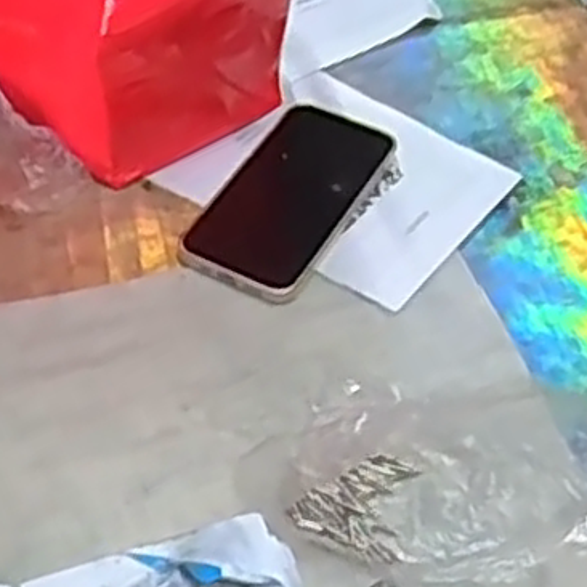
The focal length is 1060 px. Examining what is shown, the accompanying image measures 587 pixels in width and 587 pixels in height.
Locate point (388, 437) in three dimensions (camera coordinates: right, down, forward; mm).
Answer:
(46, 70, 513)

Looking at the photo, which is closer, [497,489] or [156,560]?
[156,560]

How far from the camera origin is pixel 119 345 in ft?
1.784

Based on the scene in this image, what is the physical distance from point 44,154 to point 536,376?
0.990ft

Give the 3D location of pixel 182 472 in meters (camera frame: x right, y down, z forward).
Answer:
(-0.054, 0.086, 0.501)

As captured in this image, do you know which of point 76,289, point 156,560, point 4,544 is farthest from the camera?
point 76,289

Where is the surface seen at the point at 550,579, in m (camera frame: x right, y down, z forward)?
(0.115, 0.128, 0.469)

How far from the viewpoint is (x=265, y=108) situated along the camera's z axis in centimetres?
66.4

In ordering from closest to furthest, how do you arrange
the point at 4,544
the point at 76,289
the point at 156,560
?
the point at 156,560, the point at 4,544, the point at 76,289

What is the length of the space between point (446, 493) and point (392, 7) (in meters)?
0.367

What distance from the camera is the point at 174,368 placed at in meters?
0.536

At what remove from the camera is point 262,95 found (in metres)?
0.662

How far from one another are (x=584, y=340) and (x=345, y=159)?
17.5cm

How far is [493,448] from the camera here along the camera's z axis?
1.675 ft

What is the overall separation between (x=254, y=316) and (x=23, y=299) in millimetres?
123

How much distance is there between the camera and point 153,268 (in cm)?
57.4

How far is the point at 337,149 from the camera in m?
0.638

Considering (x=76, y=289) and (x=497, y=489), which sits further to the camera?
(x=76, y=289)

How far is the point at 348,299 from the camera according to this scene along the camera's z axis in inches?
22.52

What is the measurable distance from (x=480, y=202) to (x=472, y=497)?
7.72 inches

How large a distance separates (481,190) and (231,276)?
166 millimetres

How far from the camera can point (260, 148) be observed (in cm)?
63.1
